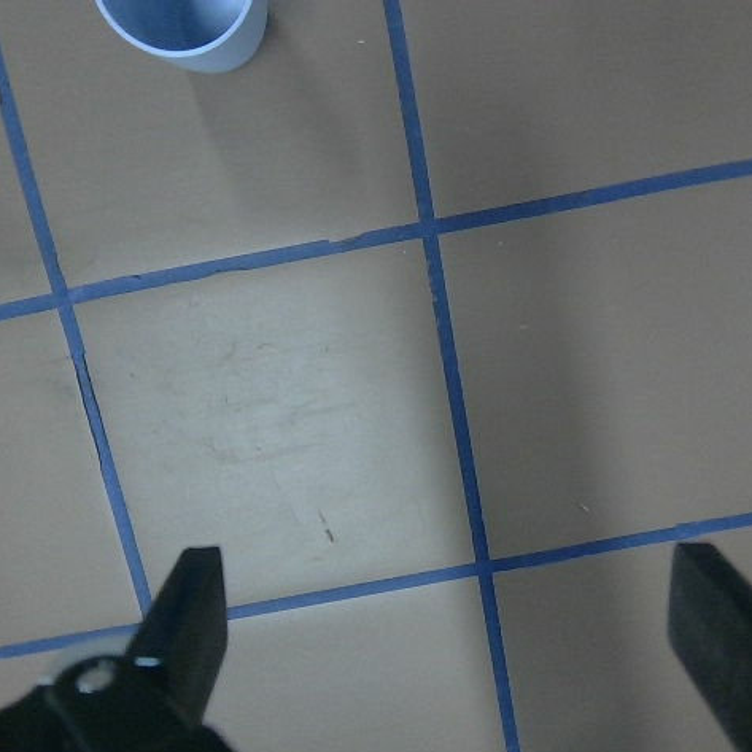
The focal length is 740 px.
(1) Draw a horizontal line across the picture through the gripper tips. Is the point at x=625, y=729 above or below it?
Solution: In the picture, the point at x=625, y=729 is below the gripper tips.
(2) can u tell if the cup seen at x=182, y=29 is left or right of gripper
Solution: Left, as far as I can tell.
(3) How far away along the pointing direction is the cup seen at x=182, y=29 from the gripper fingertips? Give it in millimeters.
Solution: Something like 321 mm.
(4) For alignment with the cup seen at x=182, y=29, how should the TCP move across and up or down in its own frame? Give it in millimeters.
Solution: Move the gripper 144 mm left and 183 mm up.
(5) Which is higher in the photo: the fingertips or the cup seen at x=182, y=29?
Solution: The cup seen at x=182, y=29 is higher in the photo.
